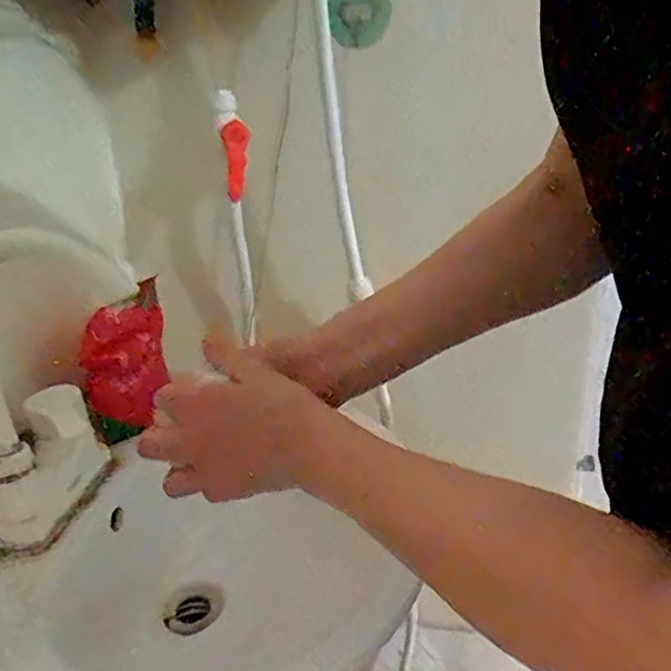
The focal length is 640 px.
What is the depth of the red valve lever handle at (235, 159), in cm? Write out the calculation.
Edge pixels: (230, 119), (241, 200)
Real size: about 8.9 cm
Size in the image = sqrt((241 - 230)^2 + (200 - 119)^2) = 82 px
Distance from the camera = focal length * real size / size in the image = 640 * 8.9 / 82 = 69.5 cm
